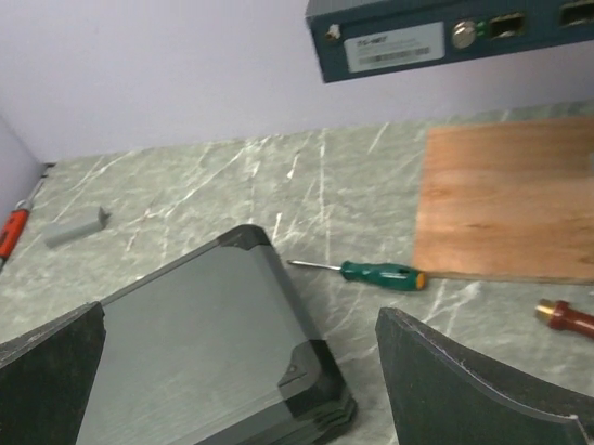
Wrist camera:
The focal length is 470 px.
Check: the green screwdriver lies to the left of the end effector? (yes/no) -> no
I need the approach-axis distance from the fingertips to the green screwdriver. -> approximately 0.216 m
